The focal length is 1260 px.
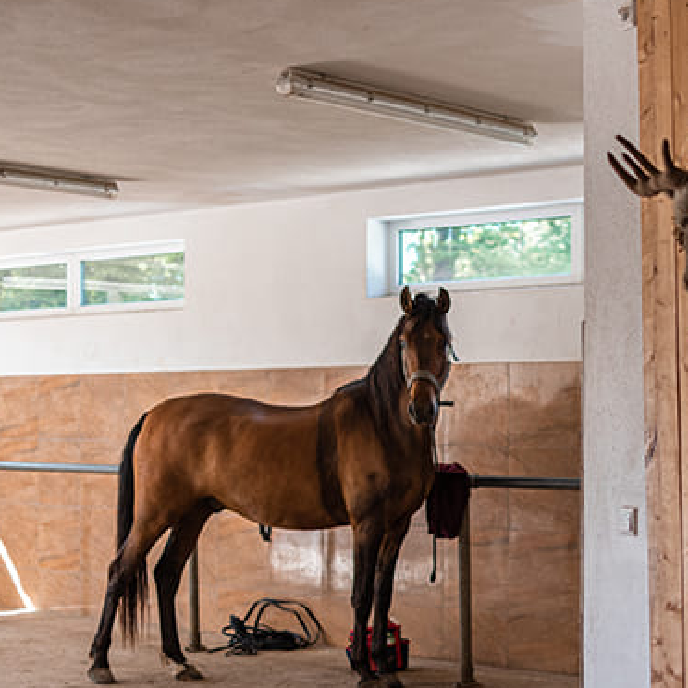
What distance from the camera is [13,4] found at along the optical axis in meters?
3.57

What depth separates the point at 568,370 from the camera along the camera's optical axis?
584cm

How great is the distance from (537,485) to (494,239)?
1592 mm

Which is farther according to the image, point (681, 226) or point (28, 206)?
point (28, 206)

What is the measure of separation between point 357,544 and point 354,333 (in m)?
1.64

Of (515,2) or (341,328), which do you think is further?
(341,328)

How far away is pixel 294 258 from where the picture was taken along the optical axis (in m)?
6.90

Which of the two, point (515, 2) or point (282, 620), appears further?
point (282, 620)

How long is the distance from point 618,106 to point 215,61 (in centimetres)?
151

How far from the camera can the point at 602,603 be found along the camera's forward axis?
10.4 feet

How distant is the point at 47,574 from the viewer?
310 inches

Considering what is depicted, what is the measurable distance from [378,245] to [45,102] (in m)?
2.32

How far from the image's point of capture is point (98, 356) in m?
7.78

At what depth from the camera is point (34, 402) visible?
808 cm

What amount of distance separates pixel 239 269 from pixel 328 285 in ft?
2.11

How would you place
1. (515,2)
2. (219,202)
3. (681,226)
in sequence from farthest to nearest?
(219,202)
(515,2)
(681,226)

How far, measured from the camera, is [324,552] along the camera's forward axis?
6.55 metres

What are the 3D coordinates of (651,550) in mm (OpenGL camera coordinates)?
(737, -493, -2949)

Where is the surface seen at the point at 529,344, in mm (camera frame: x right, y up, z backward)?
(892, -4, -6003)

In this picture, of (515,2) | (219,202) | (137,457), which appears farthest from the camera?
(219,202)

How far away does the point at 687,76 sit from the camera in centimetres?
289

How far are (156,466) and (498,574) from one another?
5.59 feet

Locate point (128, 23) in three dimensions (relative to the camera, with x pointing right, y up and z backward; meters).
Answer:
(-0.62, 0.92, -3.74)
